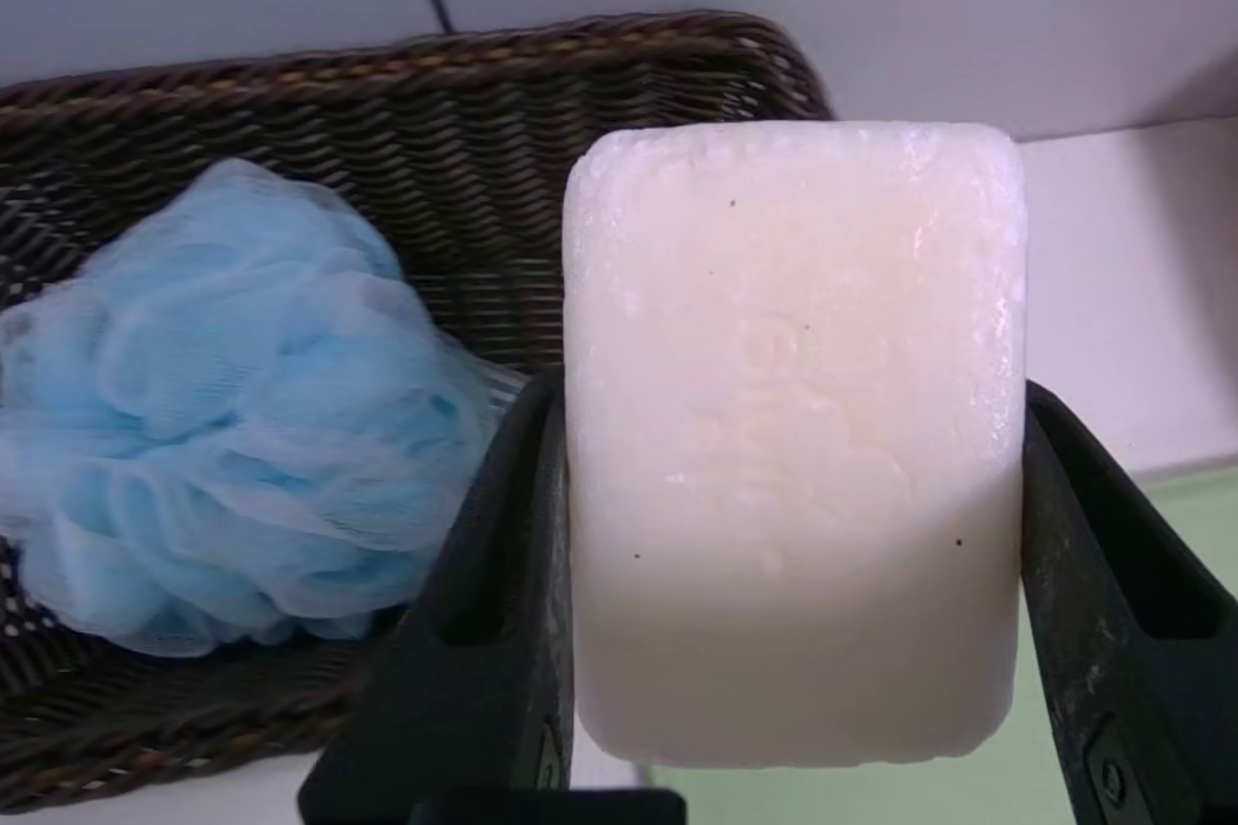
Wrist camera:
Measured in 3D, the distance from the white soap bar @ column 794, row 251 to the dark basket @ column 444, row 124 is 21.1 cm.
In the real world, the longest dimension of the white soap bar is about 8.9 cm.
